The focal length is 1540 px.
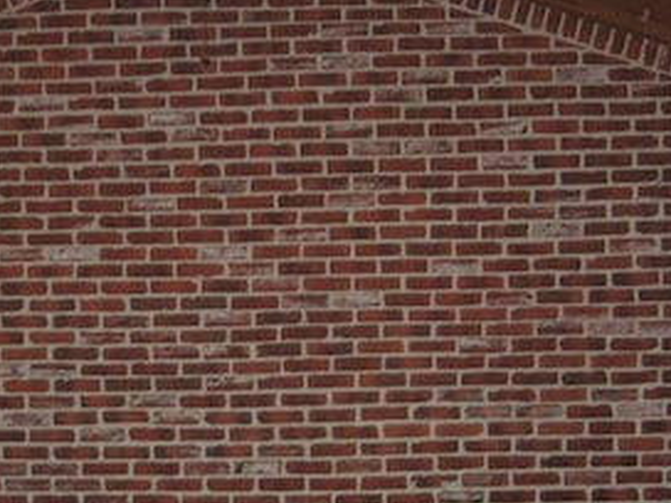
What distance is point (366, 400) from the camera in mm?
6115

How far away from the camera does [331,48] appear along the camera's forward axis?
20.2 feet

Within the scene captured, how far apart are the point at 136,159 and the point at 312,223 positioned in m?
0.74

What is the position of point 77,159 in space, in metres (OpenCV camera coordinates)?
(-1.03, -0.37, 6.12)

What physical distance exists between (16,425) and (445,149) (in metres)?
2.03

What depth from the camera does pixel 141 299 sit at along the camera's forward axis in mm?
6103

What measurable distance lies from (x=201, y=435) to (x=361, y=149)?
4.27 feet

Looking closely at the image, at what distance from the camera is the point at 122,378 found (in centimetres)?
610

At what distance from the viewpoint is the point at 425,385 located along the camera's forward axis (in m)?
6.13

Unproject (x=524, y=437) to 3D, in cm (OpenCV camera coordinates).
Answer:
(74, 74, 613)

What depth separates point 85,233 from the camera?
6109 mm

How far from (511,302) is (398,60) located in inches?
41.5

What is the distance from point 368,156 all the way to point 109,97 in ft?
3.47

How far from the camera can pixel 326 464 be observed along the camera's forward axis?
610 cm

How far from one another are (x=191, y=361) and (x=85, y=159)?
0.91m

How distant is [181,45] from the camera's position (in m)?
6.15

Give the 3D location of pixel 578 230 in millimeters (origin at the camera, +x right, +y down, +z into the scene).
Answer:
(951, -80, 6170)

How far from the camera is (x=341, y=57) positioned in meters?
6.16
